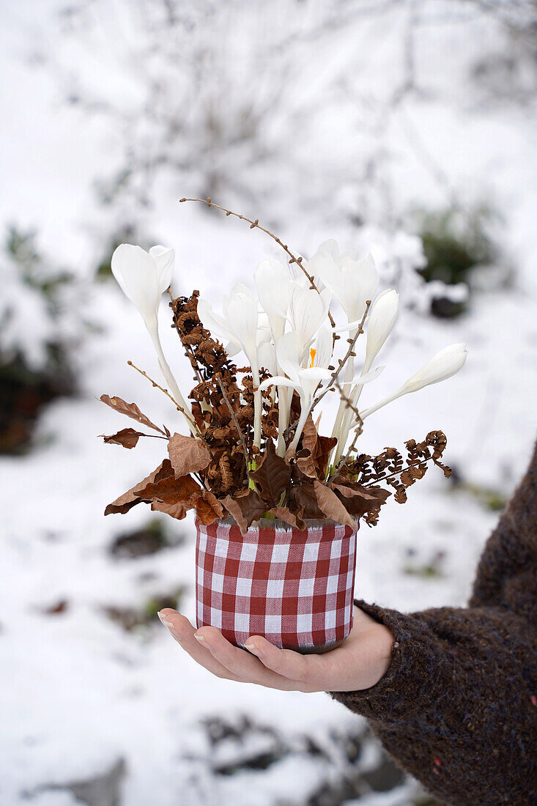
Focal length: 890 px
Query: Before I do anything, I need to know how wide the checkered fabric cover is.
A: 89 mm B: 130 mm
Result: A
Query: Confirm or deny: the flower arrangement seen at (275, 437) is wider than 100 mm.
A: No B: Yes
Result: B
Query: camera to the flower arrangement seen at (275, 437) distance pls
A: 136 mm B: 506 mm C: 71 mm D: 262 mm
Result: B
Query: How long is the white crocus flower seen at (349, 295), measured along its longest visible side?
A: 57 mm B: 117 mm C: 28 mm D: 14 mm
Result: B
